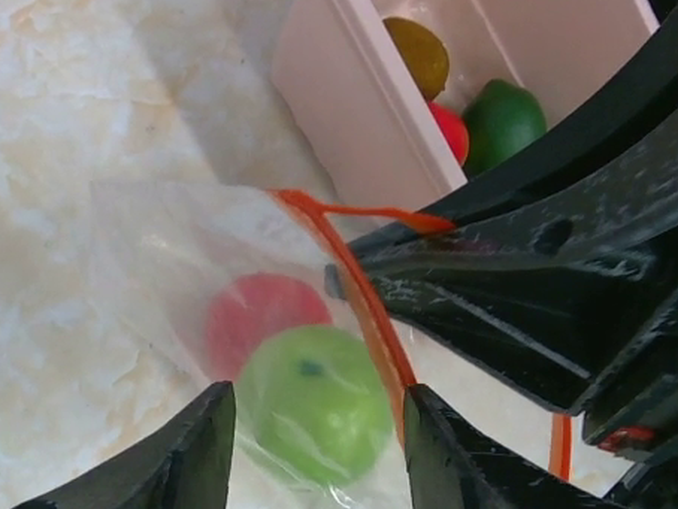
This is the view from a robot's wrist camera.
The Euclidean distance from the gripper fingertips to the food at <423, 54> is 35.5 cm.
